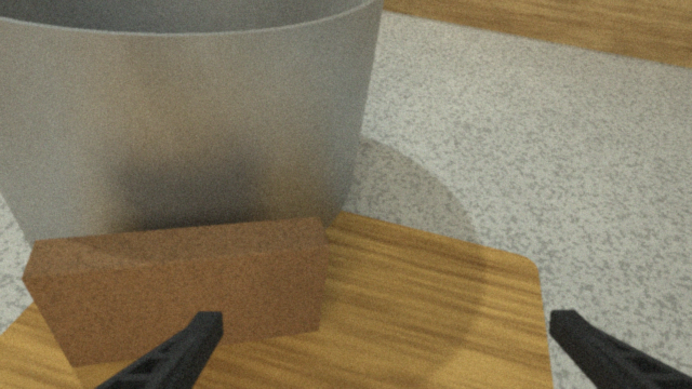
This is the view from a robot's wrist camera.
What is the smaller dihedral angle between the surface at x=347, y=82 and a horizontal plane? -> 89 degrees
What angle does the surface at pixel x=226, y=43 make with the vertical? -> 0 degrees
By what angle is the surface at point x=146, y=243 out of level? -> 0 degrees
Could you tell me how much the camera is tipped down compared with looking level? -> 40 degrees
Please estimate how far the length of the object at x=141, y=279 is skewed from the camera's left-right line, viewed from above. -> 14 degrees
